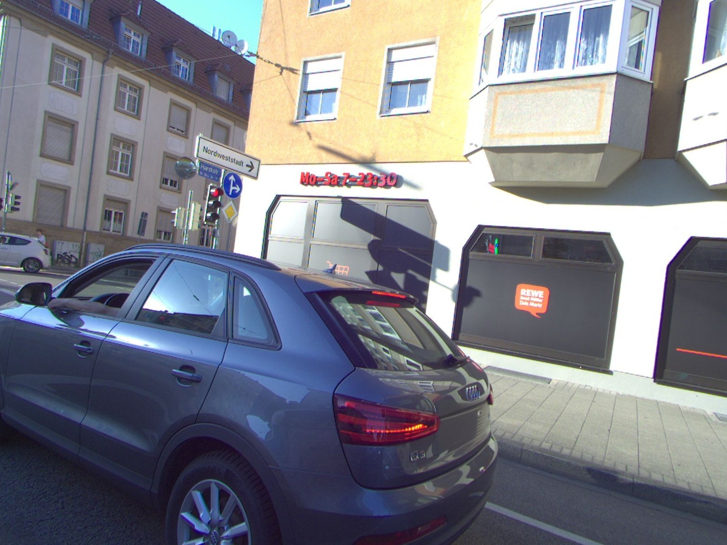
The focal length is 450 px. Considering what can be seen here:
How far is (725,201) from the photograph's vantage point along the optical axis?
292 inches

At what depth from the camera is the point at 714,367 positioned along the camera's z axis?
24.1 ft

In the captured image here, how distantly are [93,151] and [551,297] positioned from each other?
1005 inches

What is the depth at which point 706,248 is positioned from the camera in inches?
296

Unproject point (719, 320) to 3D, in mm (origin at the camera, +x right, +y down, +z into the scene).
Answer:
(5877, 769, 7373)

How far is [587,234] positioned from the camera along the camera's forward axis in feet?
27.6

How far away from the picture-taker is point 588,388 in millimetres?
7956

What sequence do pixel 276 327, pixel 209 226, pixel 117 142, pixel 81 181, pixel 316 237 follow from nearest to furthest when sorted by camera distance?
pixel 276 327, pixel 316 237, pixel 81 181, pixel 117 142, pixel 209 226

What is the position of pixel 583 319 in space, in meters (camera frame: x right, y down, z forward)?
(4.11, 0.85, 8.35)

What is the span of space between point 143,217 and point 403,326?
25959mm

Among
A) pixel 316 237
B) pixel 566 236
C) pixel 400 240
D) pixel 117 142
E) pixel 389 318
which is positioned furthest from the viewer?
pixel 117 142

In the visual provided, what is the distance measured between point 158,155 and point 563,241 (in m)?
26.2

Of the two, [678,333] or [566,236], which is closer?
[678,333]

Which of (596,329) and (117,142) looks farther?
(117,142)

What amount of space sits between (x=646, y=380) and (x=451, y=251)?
4.22 metres

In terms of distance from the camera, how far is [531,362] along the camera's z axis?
28.4 feet

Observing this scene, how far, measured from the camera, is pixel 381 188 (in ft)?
34.6

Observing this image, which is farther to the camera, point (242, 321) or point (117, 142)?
point (117, 142)

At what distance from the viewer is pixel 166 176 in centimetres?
2900

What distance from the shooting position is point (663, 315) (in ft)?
25.4

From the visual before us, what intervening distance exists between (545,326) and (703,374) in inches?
100

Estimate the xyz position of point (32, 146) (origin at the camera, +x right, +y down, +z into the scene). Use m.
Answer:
(-16.46, -6.03, 22.49)

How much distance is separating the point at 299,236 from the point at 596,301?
7064 millimetres
